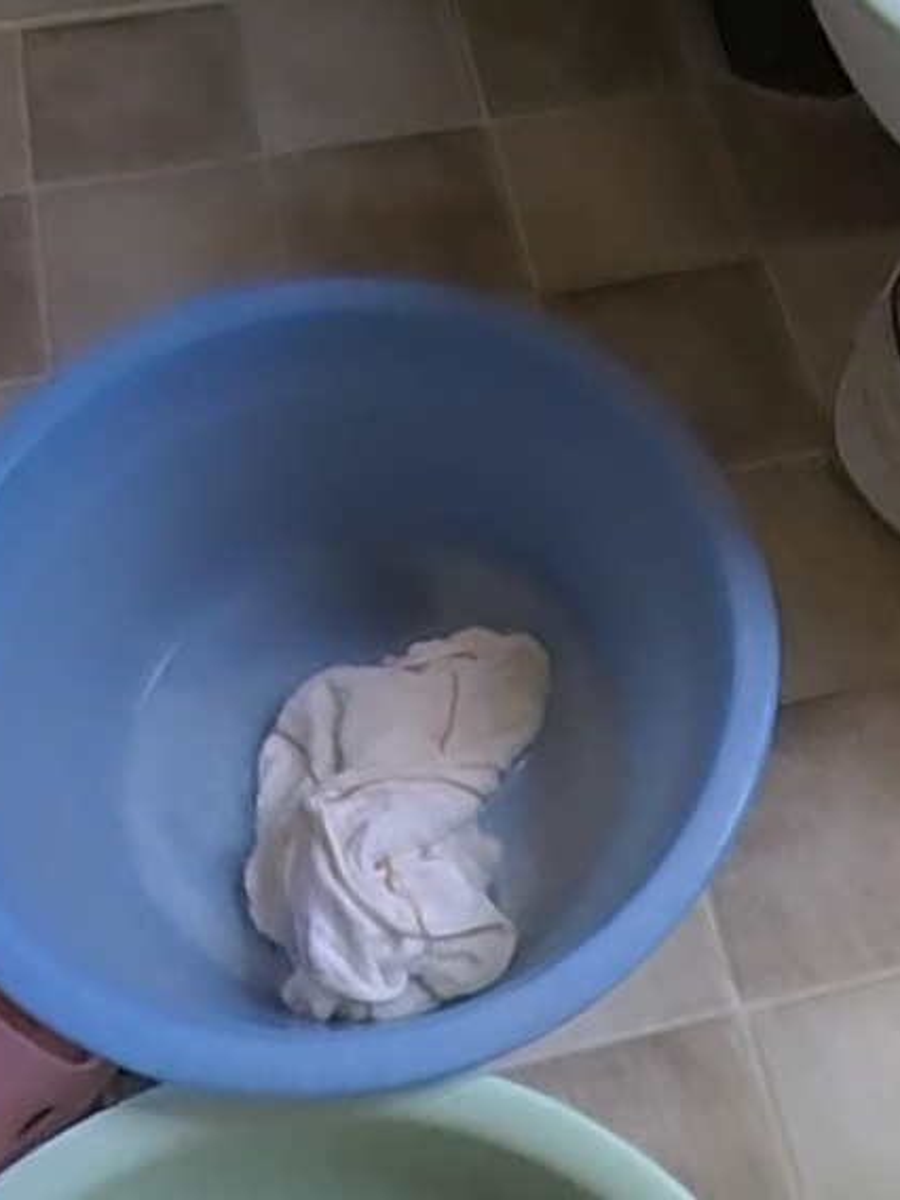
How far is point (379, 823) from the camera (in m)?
0.645
